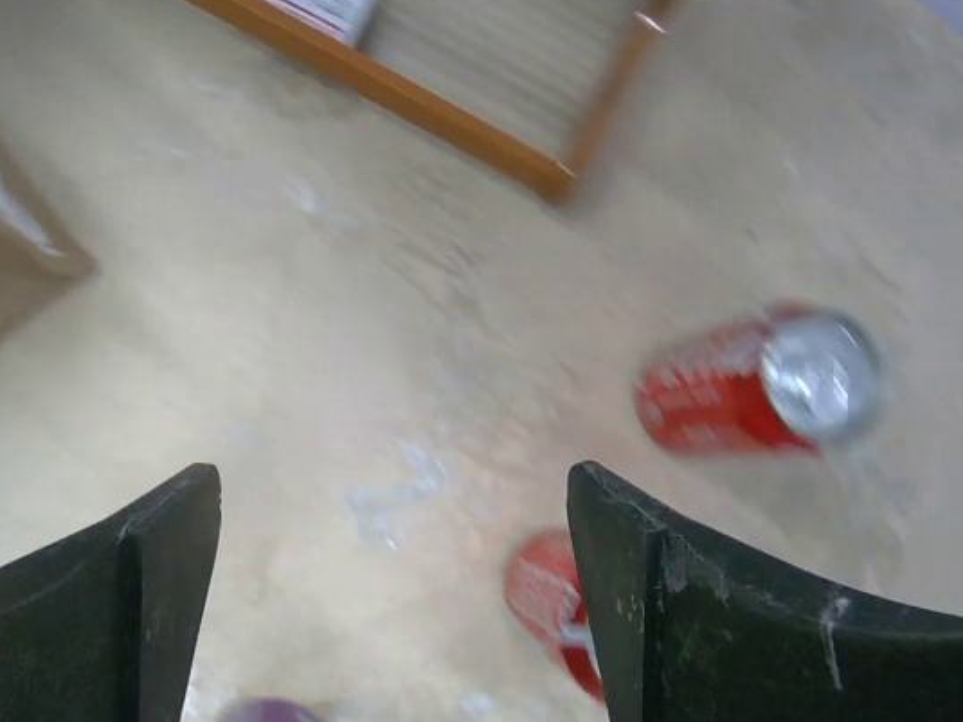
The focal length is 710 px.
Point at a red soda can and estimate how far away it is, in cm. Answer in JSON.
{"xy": [789, 377], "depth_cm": 27.7}
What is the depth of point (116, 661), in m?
0.094
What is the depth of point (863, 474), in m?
0.400
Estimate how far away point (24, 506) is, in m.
0.354
